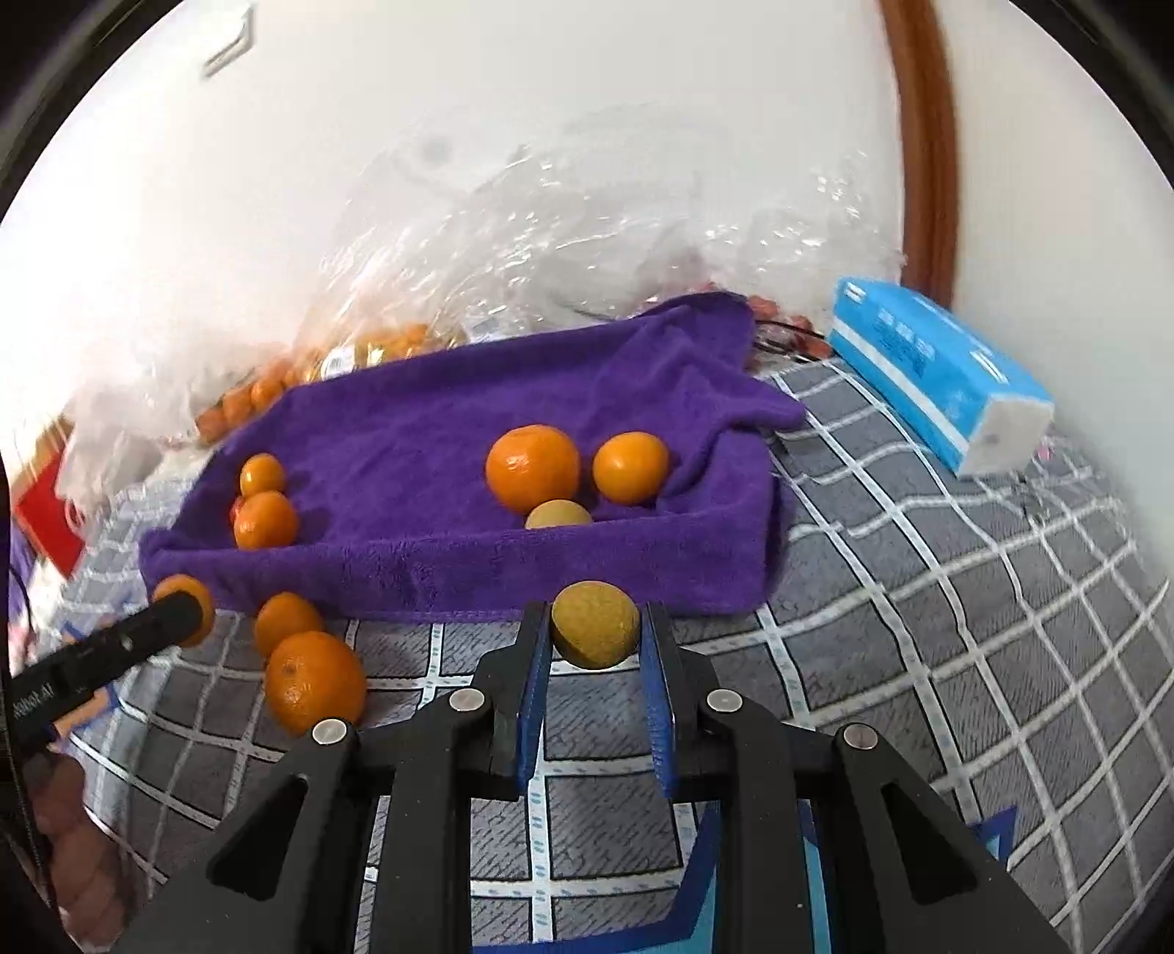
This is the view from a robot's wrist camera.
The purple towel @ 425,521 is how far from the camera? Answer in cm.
21.6

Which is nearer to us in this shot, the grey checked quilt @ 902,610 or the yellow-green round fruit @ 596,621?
yellow-green round fruit

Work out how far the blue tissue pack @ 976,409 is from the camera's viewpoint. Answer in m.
0.160

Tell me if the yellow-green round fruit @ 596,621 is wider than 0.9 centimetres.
yes

